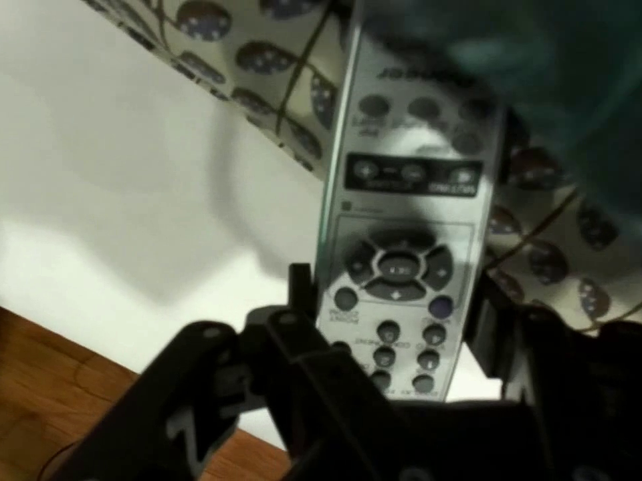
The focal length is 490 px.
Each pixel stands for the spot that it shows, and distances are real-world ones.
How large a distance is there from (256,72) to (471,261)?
3.48 inches

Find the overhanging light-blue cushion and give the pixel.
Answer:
[628, 113]

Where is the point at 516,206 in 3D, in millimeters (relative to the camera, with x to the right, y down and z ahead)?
(56, -10, 145)

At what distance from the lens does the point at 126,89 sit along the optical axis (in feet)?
0.862

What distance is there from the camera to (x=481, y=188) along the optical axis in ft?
0.441

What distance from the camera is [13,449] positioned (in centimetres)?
108.5

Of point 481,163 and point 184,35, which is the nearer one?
point 481,163

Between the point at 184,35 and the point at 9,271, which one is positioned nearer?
the point at 184,35

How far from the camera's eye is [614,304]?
0.510 feet

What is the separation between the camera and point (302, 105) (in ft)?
0.520

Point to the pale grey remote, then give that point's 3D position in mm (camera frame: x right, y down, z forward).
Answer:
[408, 200], at (24, -11, 135)

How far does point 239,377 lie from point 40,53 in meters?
0.235

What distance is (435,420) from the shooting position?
0.304ft

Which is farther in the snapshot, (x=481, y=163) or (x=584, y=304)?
(x=584, y=304)

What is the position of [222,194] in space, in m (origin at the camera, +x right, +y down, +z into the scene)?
(-0.058, -0.027, 0.286)

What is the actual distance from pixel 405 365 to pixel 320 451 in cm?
7.3

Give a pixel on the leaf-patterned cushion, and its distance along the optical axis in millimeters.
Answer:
(562,260), 151 millimeters

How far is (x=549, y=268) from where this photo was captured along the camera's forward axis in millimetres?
155

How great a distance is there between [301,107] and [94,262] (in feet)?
0.699

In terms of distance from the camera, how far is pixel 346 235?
0.452 ft
